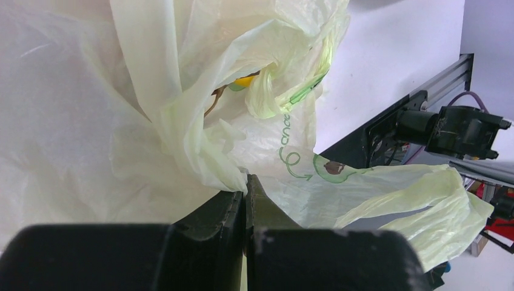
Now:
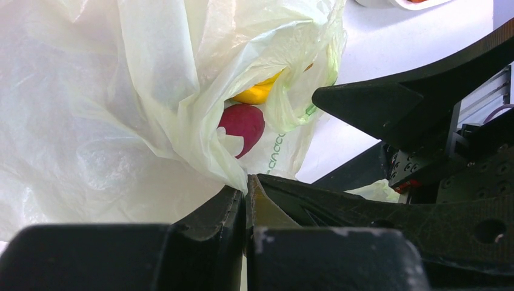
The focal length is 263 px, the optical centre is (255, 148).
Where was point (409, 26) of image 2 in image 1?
[396, 10]
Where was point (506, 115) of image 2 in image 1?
moved
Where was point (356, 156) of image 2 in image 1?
[342, 138]
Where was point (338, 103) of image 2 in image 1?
moved
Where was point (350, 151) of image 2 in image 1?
[337, 133]
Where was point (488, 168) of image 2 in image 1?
moved
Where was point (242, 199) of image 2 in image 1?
on the gripper
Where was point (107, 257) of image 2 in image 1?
on the gripper
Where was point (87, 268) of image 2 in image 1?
on the gripper
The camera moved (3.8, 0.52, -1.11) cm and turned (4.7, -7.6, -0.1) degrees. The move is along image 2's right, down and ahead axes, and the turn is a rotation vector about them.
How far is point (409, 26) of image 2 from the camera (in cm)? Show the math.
In image 1: (396, 10)
Lens distortion: small
Corrected for the turn = (396, 10) rotated by (-4.7, 7.6, 0.1) degrees = (438, 27)
Disparity in x = 438 − 409 = 29 px
Pixels from centre = 438 − 255 = 183 px
Depth = (focal length × move right − pixels from centre × move ahead) / disparity = (263 × 3.8 − 183 × (-1.11)) / 29 = (999.4 − (-203.13)) / 29 = 1202.53 / 29 = 41.5 cm
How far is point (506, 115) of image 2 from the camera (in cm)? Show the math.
In image 1: it moved, so can't triangulate
Depth ≈ 13.3 cm
